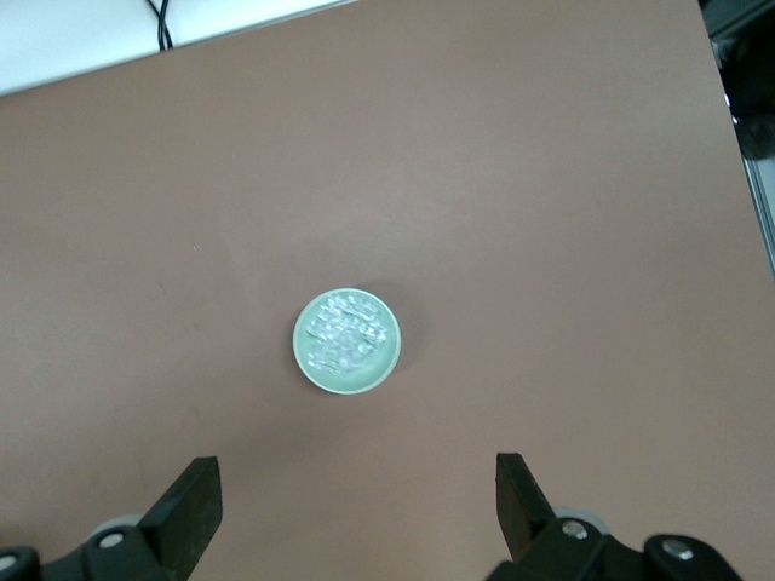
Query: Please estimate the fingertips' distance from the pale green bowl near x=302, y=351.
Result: Approx. 44.6 cm
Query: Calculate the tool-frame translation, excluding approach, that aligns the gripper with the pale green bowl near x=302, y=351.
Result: 9.7 cm to the left, 6.6 cm down
